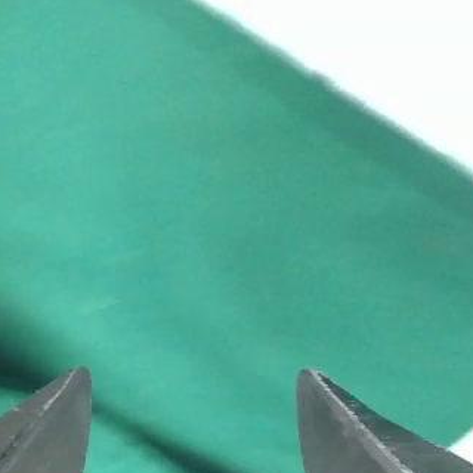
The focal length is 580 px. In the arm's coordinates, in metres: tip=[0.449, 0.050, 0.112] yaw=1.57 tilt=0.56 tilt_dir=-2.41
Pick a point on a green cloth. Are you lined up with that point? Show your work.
Green cloth: at (27, 135)
Where the gripper would land: (291, 253)
Error right in the image ≈ -0.122 m
Error up in the image ≈ 0.038 m
Image right, in the arm's axes = (cos(yaw), sin(yaw)) = (cos(1.57), sin(1.57)) = (0.001, 1.000)
Image up, in the arm's axes = (-sin(yaw), cos(yaw)) = (-1.000, 0.001)
Move = error right · image right + error up · image up = -0.122 · (0.001, 1.000) + 0.038 · (-1.000, 0.001) = (-0.038, -0.122) m
New position = tip + move = (0.449, 0.050) + (-0.038, -0.122) = (0.411, -0.072) m
Distance to move = √((-0.038)² + (-0.122)²) = 0.128 m
Lined up (within 0.02 m)? 0.128 ≥ 0.02, so no
